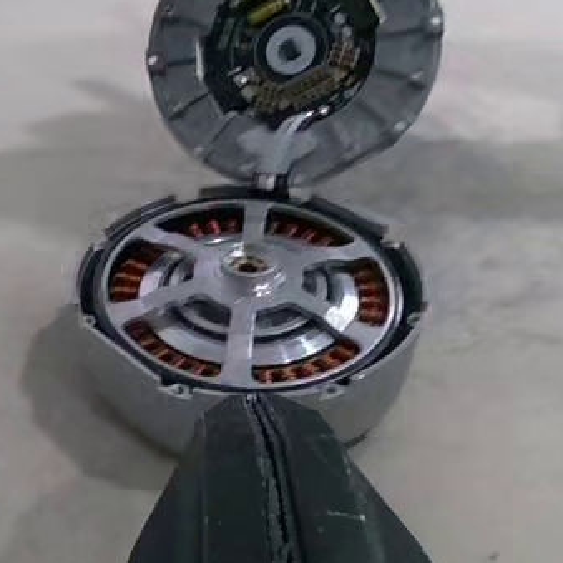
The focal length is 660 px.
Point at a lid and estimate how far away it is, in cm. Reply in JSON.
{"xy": [263, 42], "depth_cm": 19.9}
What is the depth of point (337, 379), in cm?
14.8
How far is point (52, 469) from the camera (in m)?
0.167
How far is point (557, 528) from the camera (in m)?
0.150
